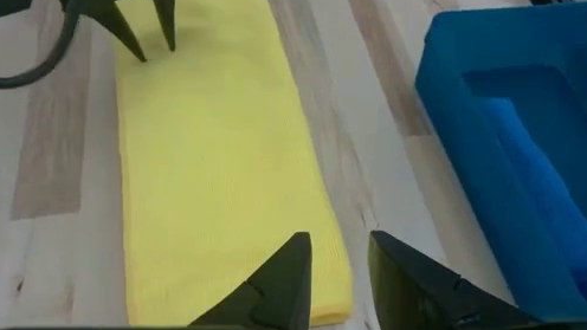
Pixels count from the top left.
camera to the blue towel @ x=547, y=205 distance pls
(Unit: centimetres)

26.7cm

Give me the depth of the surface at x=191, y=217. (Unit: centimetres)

28.5cm

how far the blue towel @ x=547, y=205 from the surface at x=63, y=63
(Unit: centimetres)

41.3cm

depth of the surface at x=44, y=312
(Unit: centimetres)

24.5cm

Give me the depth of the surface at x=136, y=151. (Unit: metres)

0.307m

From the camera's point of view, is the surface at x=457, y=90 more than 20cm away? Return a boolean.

true

